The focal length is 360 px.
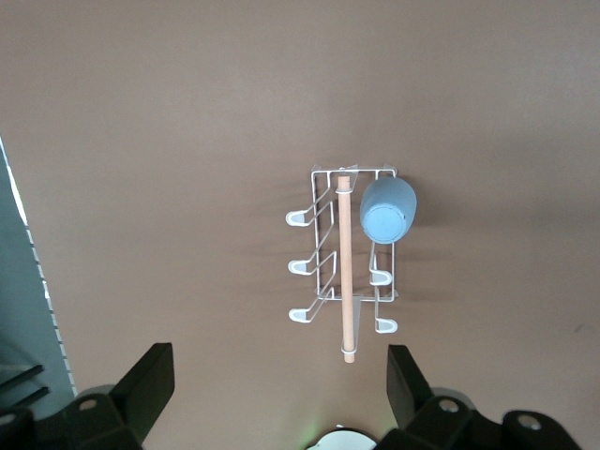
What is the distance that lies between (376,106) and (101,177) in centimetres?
52.1

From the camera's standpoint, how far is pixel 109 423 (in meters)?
0.094

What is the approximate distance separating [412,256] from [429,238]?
0.042 meters

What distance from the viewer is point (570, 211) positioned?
543 mm

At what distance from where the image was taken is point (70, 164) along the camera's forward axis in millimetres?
693

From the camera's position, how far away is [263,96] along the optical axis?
58.7 centimetres

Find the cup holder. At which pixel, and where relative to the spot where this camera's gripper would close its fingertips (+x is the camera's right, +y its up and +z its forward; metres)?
(319, 282), offset (0.040, -0.034, 0.490)

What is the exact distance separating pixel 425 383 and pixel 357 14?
0.550m

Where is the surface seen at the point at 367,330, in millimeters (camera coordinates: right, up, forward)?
(119, -186, 665)

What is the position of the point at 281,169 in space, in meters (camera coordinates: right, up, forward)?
(-0.036, 0.101, 0.614)

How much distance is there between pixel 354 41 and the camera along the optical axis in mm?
539

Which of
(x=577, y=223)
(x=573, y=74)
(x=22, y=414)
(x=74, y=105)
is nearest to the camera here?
(x=22, y=414)

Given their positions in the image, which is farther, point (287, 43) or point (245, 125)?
point (245, 125)

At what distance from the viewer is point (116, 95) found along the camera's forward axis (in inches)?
25.08

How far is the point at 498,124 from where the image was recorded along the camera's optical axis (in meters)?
0.530

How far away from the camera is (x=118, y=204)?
0.697 meters

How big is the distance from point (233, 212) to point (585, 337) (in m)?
0.625

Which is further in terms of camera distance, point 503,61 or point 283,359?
point 283,359
